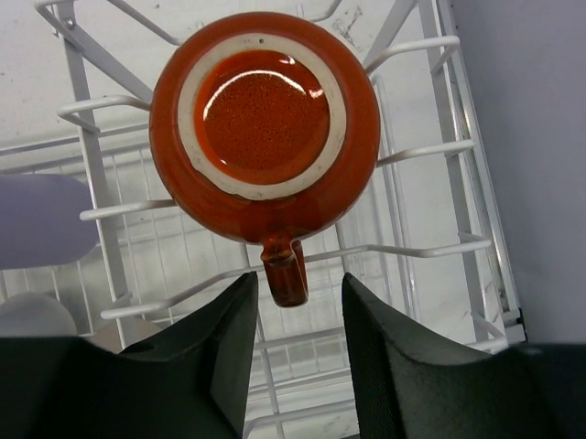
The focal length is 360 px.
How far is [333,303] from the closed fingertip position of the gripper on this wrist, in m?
0.26

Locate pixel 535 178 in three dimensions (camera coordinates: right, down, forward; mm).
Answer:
(242, -48, 367)

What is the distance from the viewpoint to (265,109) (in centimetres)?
10.8

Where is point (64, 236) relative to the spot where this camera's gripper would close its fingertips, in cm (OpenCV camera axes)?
(-19.5, -0.9, 14.7)

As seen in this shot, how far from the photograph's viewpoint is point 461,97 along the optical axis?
40.7cm

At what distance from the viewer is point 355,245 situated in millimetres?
397

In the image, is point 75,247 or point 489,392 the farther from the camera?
point 75,247

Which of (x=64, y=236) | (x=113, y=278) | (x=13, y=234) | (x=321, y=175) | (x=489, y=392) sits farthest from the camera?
(x=64, y=236)

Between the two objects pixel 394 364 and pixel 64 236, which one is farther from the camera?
pixel 64 236

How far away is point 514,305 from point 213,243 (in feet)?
1.16

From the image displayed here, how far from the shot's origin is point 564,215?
0.34 m

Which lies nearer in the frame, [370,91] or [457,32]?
[370,91]

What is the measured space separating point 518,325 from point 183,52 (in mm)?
462

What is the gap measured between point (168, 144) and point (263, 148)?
0.03 m

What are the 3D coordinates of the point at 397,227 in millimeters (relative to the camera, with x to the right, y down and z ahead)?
(108, 2, 398)

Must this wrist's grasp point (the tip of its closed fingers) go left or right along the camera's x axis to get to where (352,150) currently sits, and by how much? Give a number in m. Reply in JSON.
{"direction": "right", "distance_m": 0.018}

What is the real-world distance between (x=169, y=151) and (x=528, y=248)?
0.42 meters

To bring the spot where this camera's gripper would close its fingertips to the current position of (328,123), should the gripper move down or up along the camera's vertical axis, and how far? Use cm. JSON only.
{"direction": "up", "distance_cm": 4.9}

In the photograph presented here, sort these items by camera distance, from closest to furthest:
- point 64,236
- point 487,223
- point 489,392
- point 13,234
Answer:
point 489,392 → point 13,234 → point 64,236 → point 487,223

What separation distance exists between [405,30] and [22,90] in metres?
0.41

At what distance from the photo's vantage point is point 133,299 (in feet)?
1.29

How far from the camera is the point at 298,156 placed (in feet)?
0.36

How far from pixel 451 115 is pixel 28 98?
43.0cm

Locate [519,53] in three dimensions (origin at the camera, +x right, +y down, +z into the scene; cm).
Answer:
(21.3, -16.7, 34.6)

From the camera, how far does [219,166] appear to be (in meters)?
0.11

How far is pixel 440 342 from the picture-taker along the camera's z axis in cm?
7.6

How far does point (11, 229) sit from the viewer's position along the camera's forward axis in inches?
9.64
